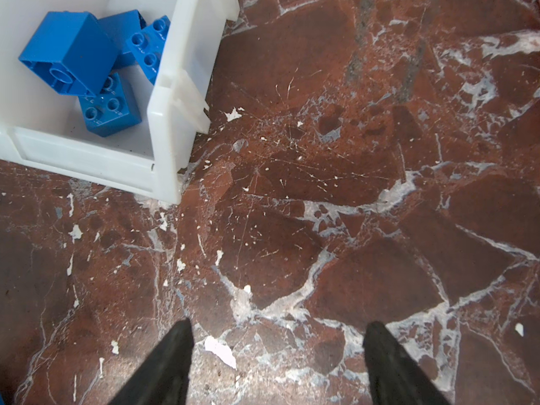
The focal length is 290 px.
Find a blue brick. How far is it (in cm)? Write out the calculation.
Position in the image: (70, 53)
Edges: (51, 86), (95, 19)
Size in pixels = sqrt((95 - 51)^2 + (86 - 19)^2) = 80 px
Physical size: about 5.2 cm
Distance = focal length * physical size / size in pixels = 290 * 5.2 / 80 = 18.9 cm
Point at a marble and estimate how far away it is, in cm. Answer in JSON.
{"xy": [408, 187], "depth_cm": 21.2}
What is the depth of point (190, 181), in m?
0.218
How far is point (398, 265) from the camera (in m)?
0.203
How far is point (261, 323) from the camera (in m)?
0.201
